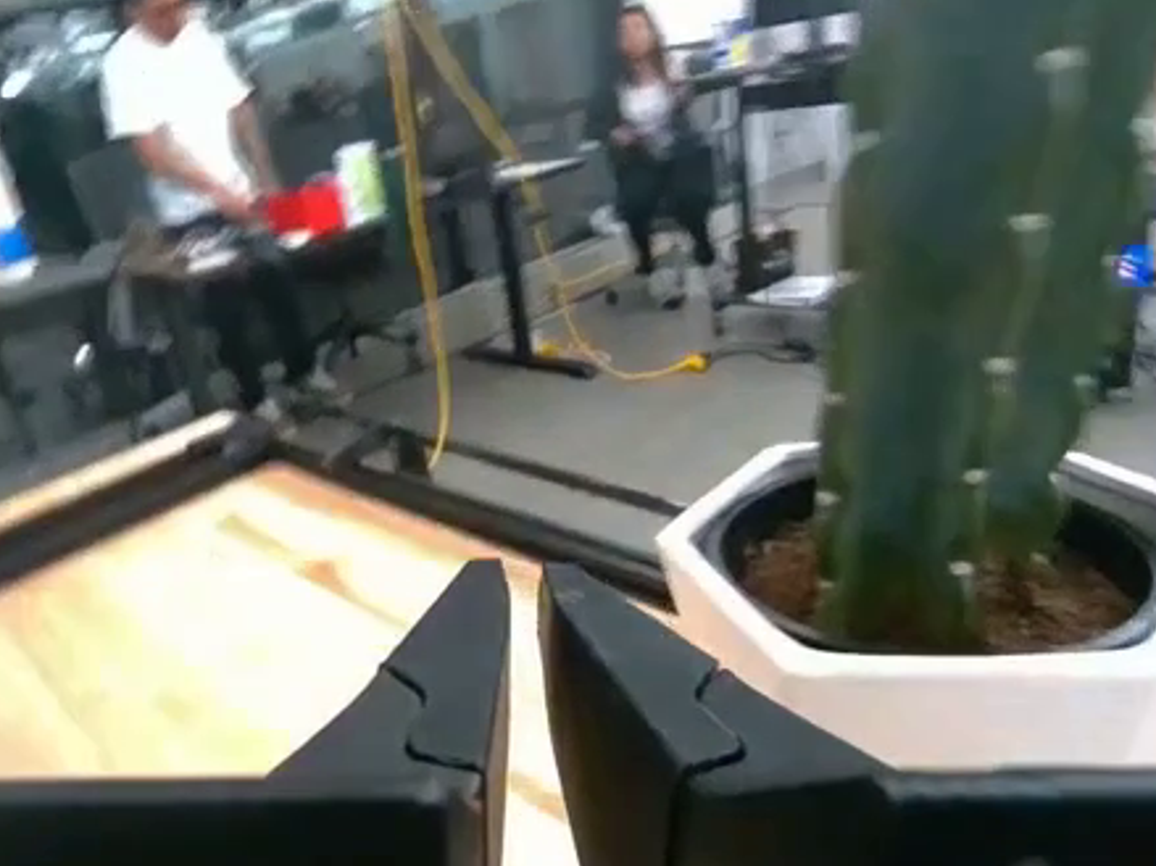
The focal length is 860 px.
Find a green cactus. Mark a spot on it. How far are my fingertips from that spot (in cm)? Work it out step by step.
Where the fingertips would meet: pixel (536, 593), depth ≈ 10.9 cm
Green cactus: pixel (1001, 75), depth ≈ 16.8 cm
Forward = object depth - fingertip depth = 16.8 - 10.9 = 5.9 cm
Right of the fingertips ≈ 9.8 cm
Down from the fingertips ≈ -9.2 cm
Straight-line distance = √(forward² + right² + down²) = √(5.9² + 9.8² + (-9.2)²) = 14.7 cm
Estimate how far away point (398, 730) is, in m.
0.06
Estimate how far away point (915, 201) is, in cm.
18.5
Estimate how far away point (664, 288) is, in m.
3.73
